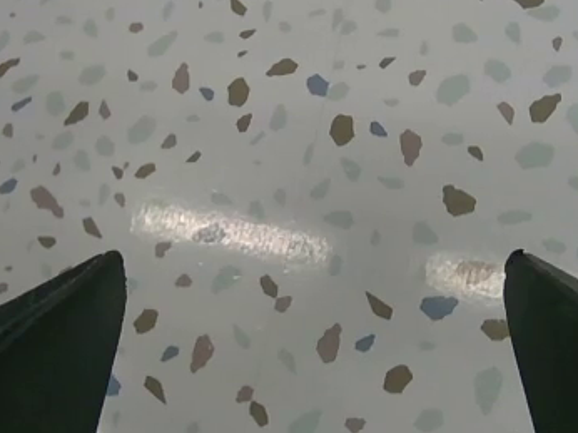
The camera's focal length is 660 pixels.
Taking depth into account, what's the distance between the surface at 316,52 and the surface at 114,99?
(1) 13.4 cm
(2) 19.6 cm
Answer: (1)
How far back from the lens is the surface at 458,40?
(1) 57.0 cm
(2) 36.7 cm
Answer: (2)
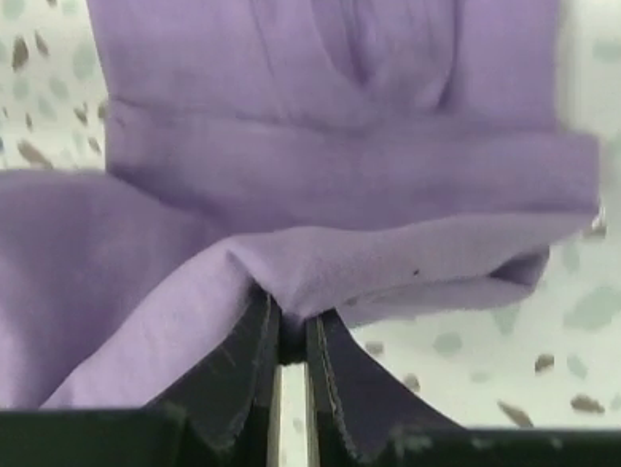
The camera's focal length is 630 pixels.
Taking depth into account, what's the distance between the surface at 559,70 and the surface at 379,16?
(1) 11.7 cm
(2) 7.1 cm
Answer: (2)
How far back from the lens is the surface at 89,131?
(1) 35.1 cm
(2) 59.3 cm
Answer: (1)
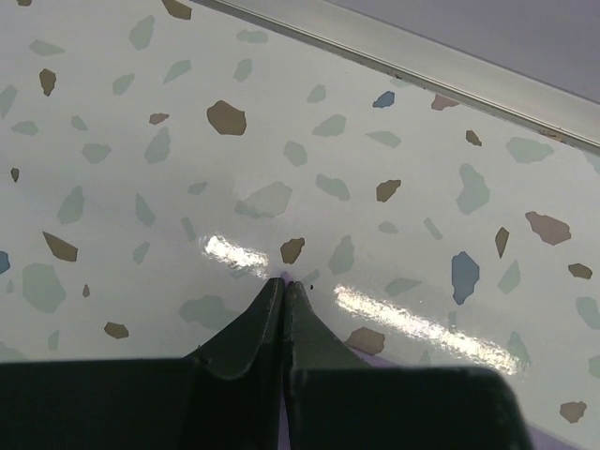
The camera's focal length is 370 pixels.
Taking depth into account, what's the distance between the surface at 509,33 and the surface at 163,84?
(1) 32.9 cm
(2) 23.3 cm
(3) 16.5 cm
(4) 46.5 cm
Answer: (3)
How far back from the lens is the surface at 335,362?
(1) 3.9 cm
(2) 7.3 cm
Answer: (2)
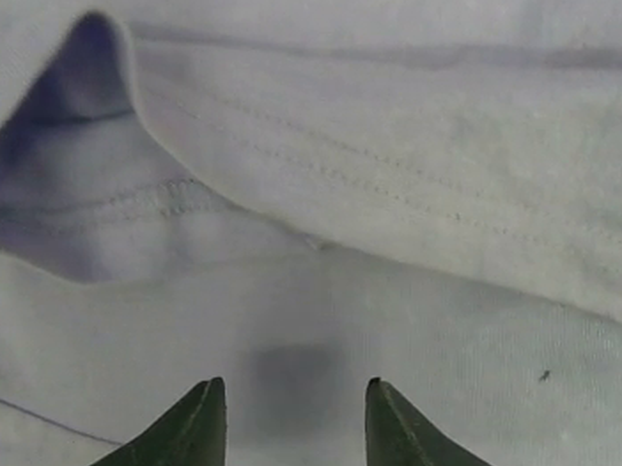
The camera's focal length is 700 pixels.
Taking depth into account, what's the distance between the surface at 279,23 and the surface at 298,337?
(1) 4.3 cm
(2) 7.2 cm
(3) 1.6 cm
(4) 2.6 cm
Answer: (2)
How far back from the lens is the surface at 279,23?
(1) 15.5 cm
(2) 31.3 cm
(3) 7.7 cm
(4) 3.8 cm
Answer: (1)
